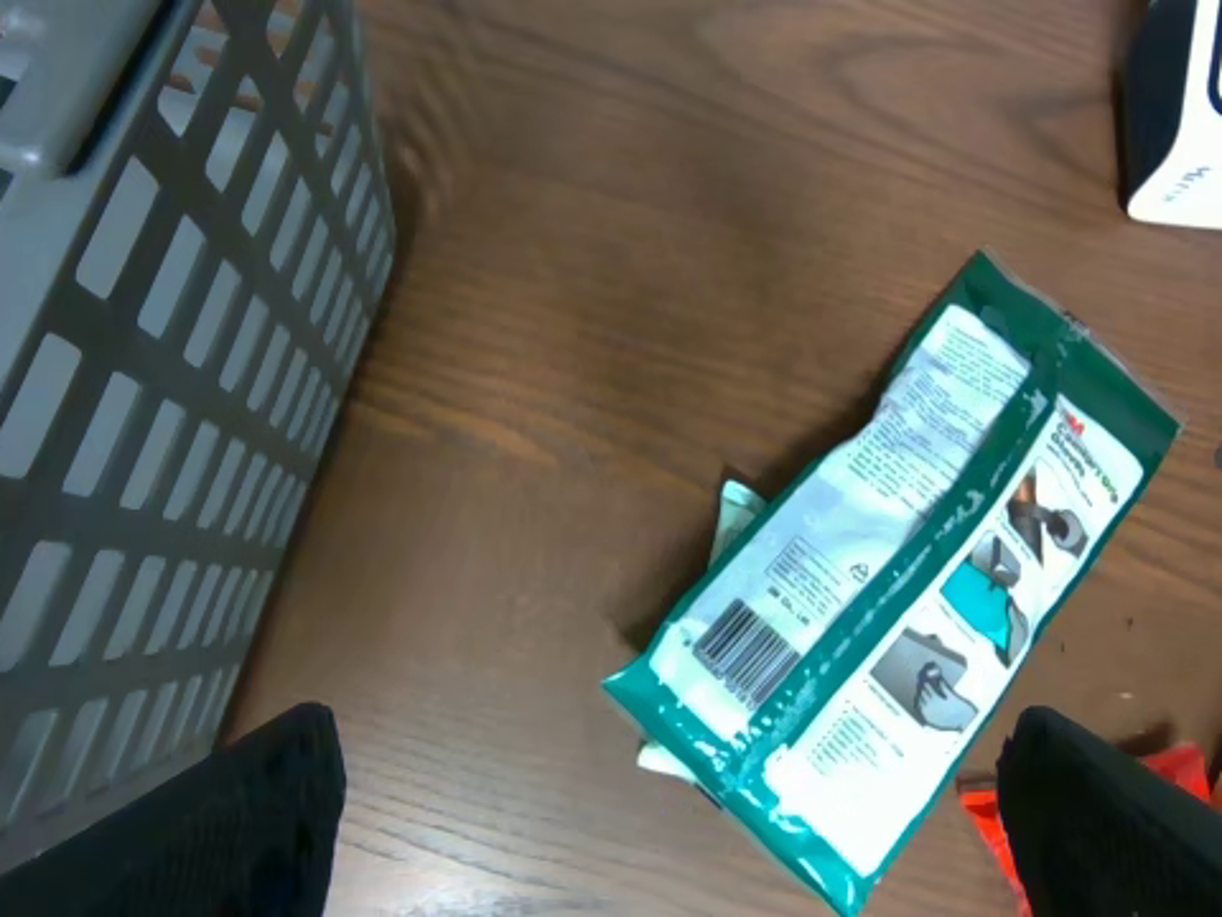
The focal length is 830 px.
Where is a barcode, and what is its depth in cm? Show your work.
Position in the image: (742, 648)
Edge pixels: (713, 625), (777, 684)
Size in the image = √((777 - 713)² + (684 - 625)²) = 87 px
Actual size ≈ 3.5 cm
Depth = focal length · actual size / size in the image = 830 · 3.5 / 87 = 33.4 cm
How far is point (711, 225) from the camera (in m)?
0.42
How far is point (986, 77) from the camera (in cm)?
46.0
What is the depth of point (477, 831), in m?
0.36
